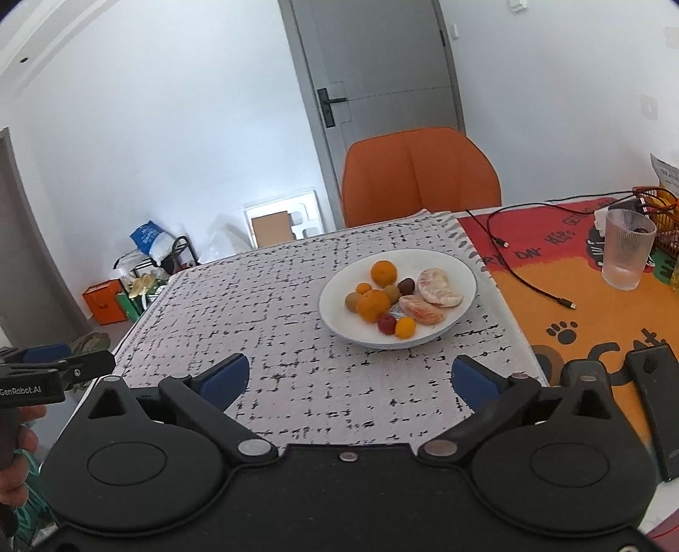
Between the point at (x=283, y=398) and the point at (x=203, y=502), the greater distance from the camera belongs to the point at (x=283, y=398).
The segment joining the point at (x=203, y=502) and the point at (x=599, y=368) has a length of 13.4 inches.
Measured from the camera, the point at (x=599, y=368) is 9.2 inches away.
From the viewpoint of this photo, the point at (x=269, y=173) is 70.6 inches away.
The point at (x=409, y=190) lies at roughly 35.7 inches from the camera.
